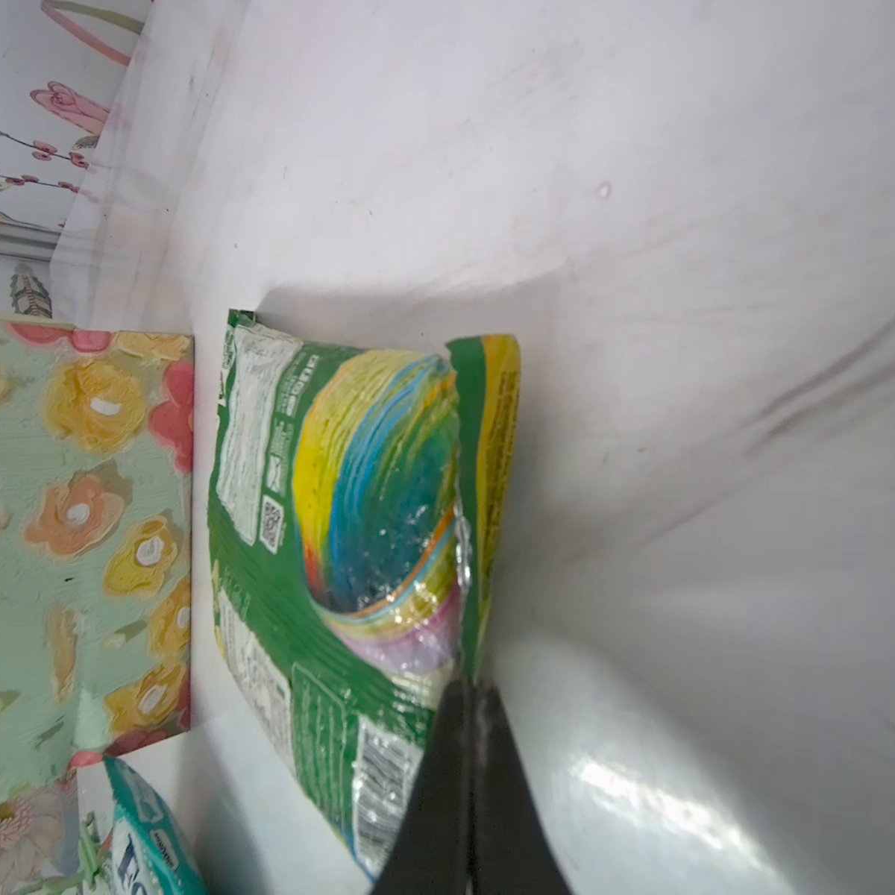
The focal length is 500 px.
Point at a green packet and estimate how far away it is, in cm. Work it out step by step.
Position in the image: (362, 442)
Endpoints: (324, 815), (373, 350)
Size in pixels = √((373 - 324)² + (815 - 350)²) = 468 px
Real size ≈ 9.8 cm
Depth = focal length · real size / size in pixels = 500 · 9.8 / 468 = 10.5 cm
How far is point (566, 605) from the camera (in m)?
0.106
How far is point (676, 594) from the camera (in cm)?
8.9
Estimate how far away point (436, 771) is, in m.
0.070
